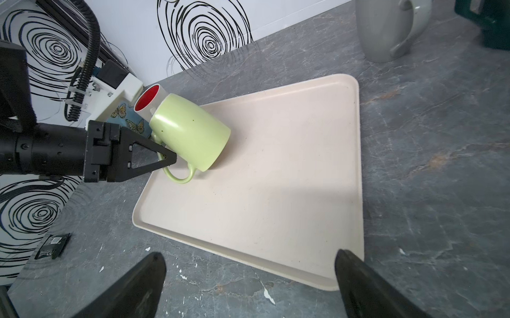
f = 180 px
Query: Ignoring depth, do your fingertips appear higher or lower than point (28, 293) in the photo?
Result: Higher.
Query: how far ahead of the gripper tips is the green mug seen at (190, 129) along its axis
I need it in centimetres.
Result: 18.0 cm.
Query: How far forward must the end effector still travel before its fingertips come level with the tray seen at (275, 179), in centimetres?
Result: 14.9 cm.
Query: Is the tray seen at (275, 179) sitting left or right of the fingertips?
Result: Right.
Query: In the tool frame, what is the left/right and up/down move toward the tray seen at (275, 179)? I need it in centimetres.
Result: Right 3.5 cm, then down 4.8 cm.
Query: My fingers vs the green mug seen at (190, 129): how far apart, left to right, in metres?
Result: Left 0.087 m.
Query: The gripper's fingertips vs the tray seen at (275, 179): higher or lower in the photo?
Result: Lower.
